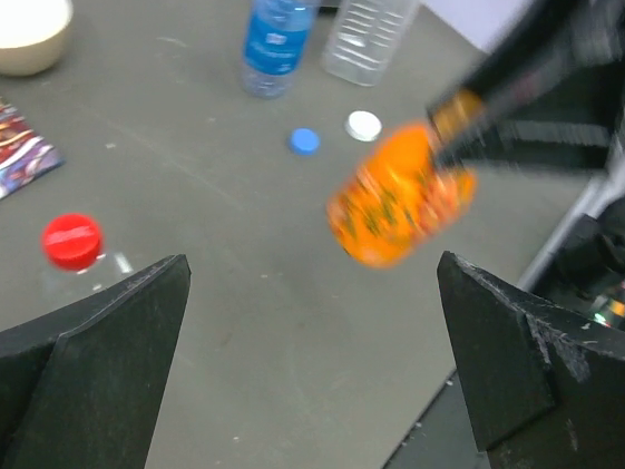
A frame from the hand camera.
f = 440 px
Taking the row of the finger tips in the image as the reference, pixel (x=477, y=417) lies below it.
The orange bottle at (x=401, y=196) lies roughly 11 cm from the fingertips.
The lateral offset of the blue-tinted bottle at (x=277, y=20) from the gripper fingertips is 4 cm left.
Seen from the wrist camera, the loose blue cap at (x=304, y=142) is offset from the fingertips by 1 cm left.
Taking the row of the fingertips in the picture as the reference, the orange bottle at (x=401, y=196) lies above it.
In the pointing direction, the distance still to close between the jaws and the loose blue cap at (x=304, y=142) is 31 cm.
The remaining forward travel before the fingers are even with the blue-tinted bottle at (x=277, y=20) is 35 cm.
